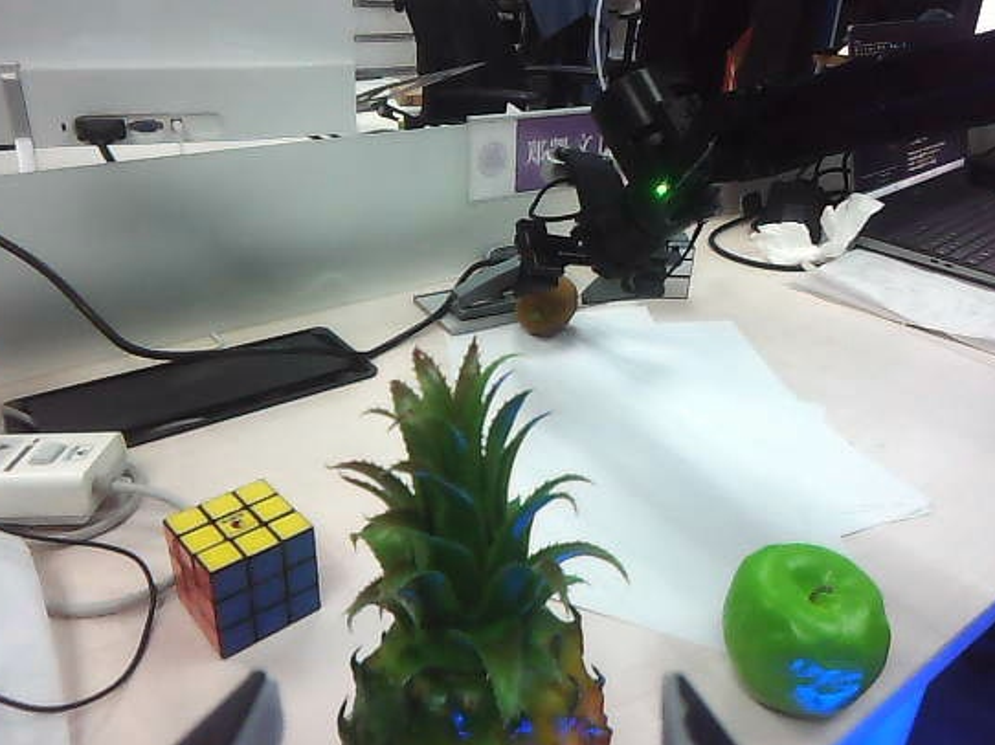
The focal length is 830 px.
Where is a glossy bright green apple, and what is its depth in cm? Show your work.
Position in the image: (806, 628)
Edges: (806, 544), (806, 718)
Size in pixels = 718 - 544 = 174 px
Real size ≈ 8.3 cm
Distance from the camera = focal length * real size / size in pixels = 830 * 8.3 / 174 = 39.6 cm
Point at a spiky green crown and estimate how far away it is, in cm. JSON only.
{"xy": [467, 644], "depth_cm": 26.4}
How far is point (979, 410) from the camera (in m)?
0.705
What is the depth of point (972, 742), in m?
1.207
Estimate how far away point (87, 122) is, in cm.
77.1
